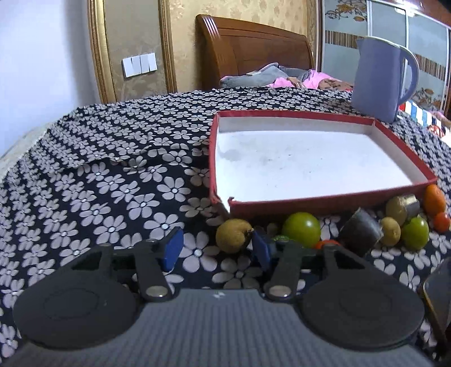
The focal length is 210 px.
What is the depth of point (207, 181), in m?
0.23
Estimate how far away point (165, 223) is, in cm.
18.7
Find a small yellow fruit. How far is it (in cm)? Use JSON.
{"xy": [390, 227], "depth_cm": 14.5}
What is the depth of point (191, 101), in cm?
49.9
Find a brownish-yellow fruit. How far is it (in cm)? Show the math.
Location: (232, 233)
Edge pixels: (220, 249), (244, 220)
Size in the image = sqrt((244 - 220)**2 + (249 - 220)**2) = 38 px
Physical size ~ 2.8 cm
Distance = focal length * physical size / size in the image = 210 * 2.8 / 38 = 15.5 cm
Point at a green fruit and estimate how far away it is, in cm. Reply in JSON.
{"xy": [301, 227], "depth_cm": 14.8}
